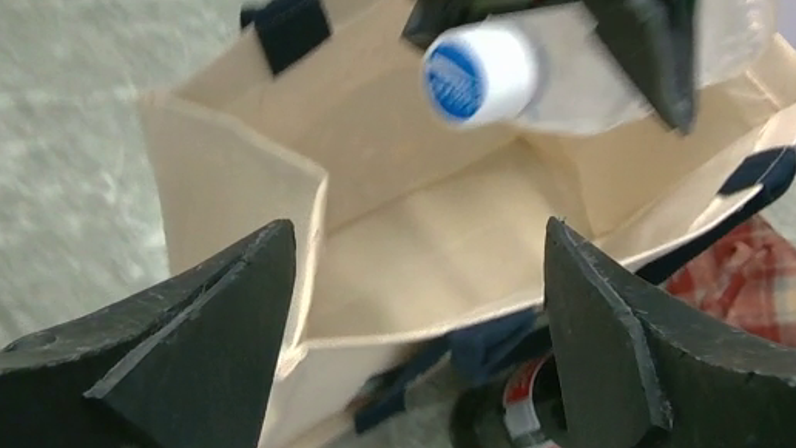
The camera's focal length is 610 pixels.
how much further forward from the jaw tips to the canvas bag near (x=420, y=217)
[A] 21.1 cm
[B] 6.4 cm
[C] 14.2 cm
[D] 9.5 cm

[A] 21.1 cm

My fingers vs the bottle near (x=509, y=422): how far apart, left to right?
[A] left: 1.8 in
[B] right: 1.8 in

[B] right: 1.8 in

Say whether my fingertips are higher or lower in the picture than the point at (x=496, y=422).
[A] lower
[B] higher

[B] higher

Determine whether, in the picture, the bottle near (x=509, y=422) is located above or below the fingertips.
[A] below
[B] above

[A] below

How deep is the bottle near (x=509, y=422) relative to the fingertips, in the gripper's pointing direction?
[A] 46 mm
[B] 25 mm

[B] 25 mm

